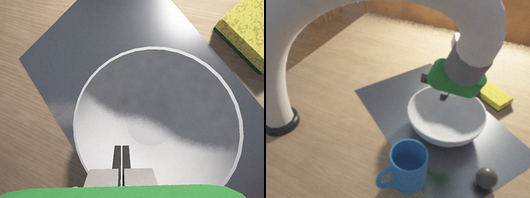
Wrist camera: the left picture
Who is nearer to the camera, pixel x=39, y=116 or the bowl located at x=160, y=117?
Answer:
the bowl located at x=160, y=117
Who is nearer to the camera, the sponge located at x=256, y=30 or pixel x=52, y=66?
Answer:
the sponge located at x=256, y=30
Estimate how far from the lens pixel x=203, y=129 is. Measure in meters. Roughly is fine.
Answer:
Approximately 0.17 meters.
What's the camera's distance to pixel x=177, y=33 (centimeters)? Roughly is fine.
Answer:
Depth: 20 centimeters.
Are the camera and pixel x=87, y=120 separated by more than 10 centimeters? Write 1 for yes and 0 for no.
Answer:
1
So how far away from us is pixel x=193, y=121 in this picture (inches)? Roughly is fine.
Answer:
Estimated at 7 inches.
